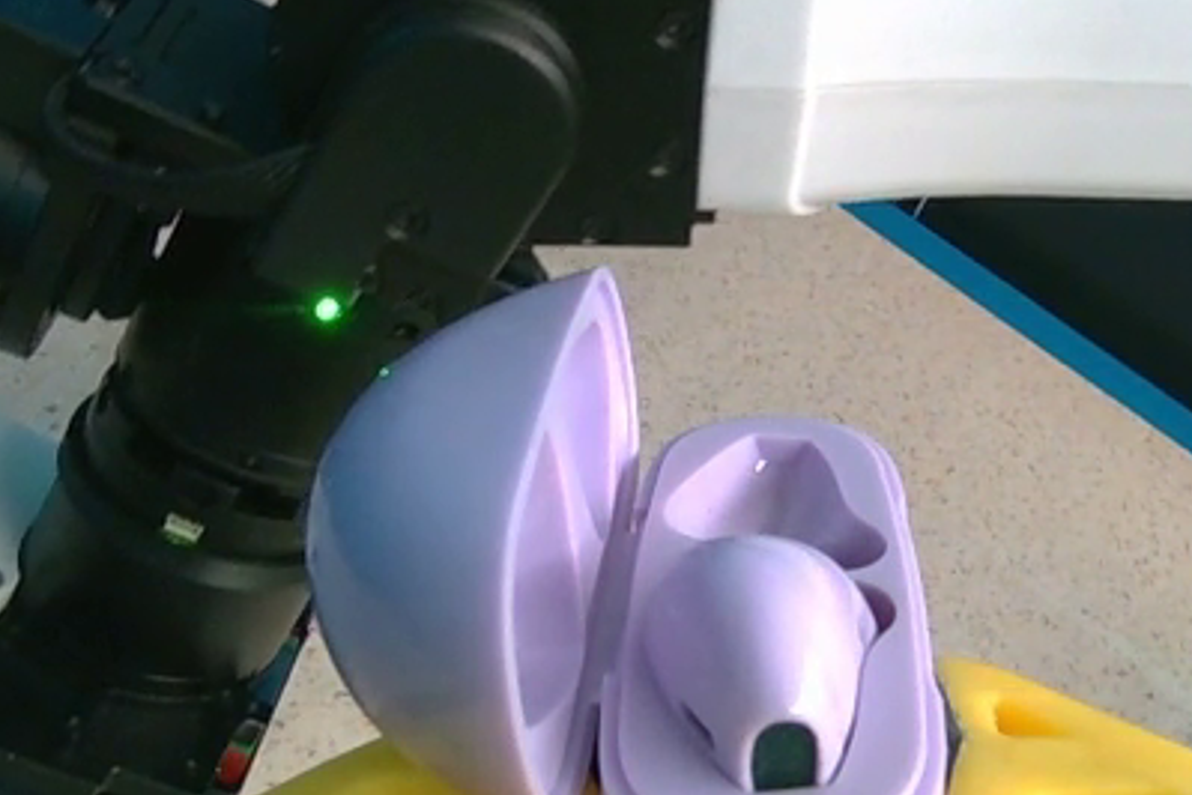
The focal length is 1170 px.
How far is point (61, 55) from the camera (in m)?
0.177
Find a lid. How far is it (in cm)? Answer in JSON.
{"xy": [470, 500], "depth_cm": 6.3}
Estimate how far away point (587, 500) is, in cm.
7.7
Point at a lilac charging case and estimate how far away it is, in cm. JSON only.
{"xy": [497, 551], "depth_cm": 6.1}
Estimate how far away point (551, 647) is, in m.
0.065
